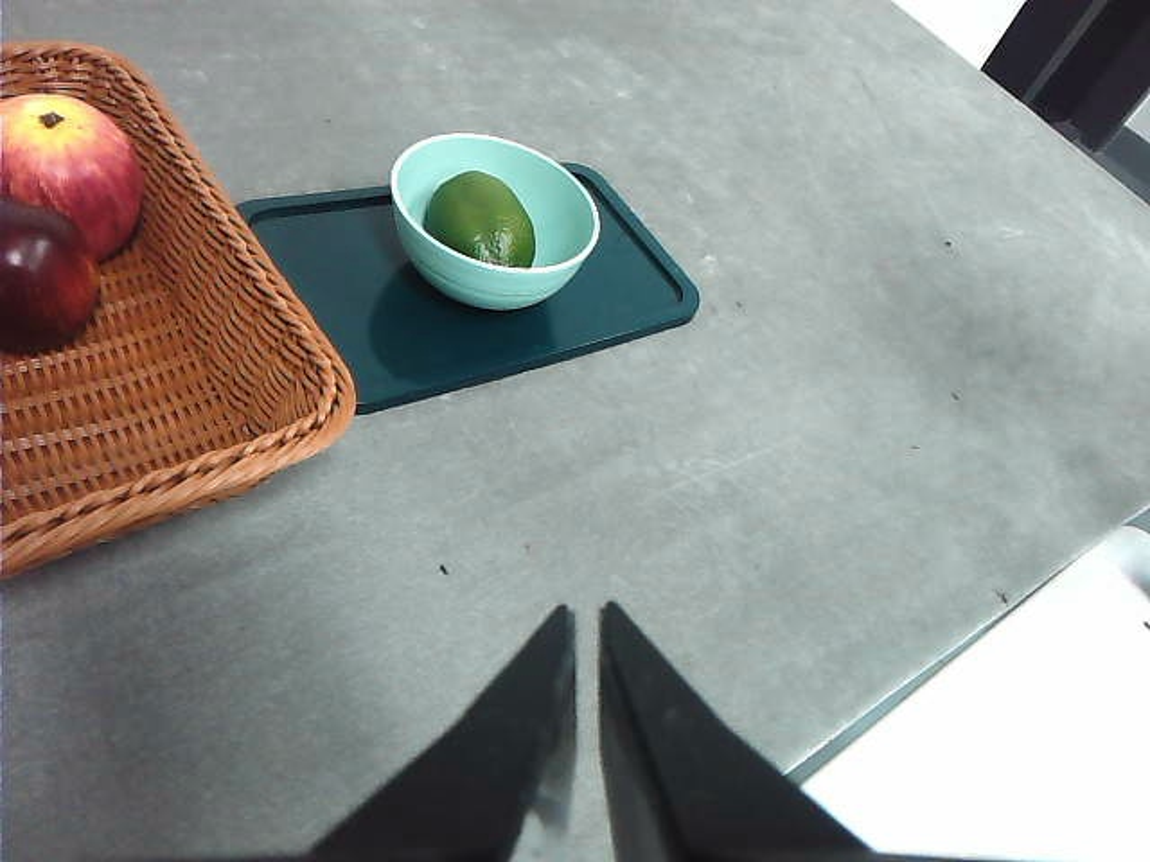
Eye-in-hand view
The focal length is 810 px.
If the pale teal bowl located at (x=561, y=207) were laid flat and centered on top of the green avocado, would it overhang the edges?
=> Yes.
Lit by the same flash from equal distance, which of the pale teal bowl located at (x=561, y=207) or the green avocado would block more of the light?
=> The pale teal bowl.
